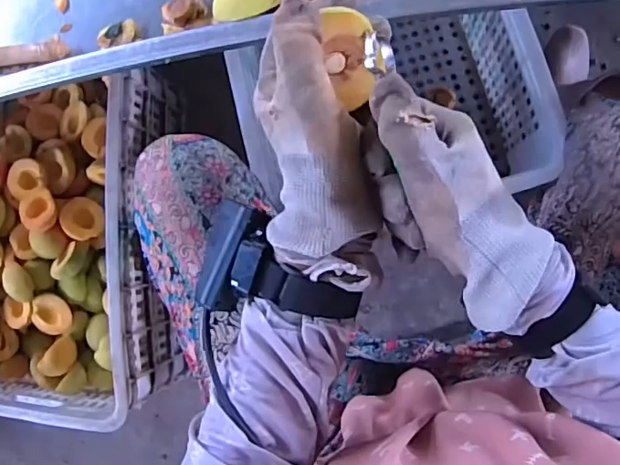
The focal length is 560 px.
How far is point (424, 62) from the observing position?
0.852 metres

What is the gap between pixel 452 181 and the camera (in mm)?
292

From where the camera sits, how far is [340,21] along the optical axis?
307 millimetres

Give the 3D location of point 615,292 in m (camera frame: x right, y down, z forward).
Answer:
(0.248, 0.055, 0.410)

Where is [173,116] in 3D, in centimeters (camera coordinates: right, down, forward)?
(-22.0, -18.3, 86.9)

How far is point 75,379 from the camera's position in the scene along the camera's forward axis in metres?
0.728

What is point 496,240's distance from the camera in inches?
11.44

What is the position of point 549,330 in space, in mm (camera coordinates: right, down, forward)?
(137, 59, 300)

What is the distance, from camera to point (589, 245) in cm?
41.7

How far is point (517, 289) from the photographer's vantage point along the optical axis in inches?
11.39

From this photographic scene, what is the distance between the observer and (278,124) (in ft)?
1.052

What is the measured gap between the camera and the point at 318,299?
1.107 ft
